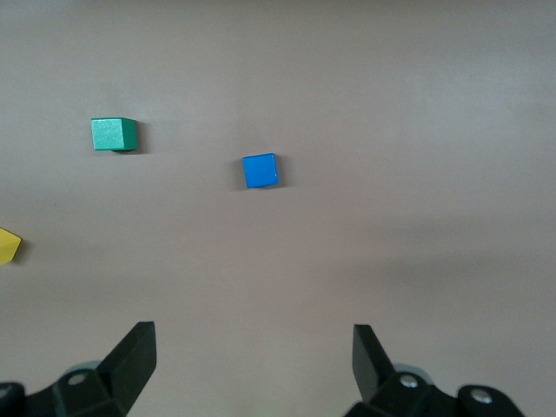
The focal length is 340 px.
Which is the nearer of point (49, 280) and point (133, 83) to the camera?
point (133, 83)

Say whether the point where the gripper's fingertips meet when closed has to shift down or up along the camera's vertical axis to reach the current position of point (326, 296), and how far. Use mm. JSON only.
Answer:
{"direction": "down", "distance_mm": 99}

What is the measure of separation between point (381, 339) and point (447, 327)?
12.5 cm

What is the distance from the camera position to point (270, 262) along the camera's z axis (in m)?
0.606

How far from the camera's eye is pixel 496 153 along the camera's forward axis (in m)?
0.572

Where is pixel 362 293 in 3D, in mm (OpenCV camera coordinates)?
(151, 153, 615)

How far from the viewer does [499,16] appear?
53.6 centimetres

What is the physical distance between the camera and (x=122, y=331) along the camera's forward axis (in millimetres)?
630

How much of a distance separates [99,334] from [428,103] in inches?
28.51

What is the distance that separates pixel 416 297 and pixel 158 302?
1.562 ft

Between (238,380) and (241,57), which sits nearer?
(241,57)

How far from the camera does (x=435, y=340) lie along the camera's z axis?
630 millimetres

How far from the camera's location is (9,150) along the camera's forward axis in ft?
1.887

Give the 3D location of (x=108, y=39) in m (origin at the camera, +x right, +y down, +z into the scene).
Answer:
(-0.282, -0.279, 0.545)

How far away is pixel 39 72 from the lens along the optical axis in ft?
1.818

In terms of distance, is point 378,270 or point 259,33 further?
point 378,270

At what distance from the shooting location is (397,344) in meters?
0.631

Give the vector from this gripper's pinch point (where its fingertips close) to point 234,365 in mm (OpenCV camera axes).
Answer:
(-77, 238, 477)

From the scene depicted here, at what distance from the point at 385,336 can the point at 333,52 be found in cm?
51.4

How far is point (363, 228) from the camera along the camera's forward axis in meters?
0.595

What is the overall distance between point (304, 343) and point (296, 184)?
300 millimetres

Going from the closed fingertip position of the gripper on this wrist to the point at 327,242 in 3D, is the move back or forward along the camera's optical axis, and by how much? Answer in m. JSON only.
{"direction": "forward", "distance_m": 0.436}

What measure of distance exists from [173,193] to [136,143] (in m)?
0.102

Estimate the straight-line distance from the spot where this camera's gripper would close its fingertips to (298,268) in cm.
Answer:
44.9

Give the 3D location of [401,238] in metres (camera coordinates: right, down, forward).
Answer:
(0.216, 0.051, 0.597)
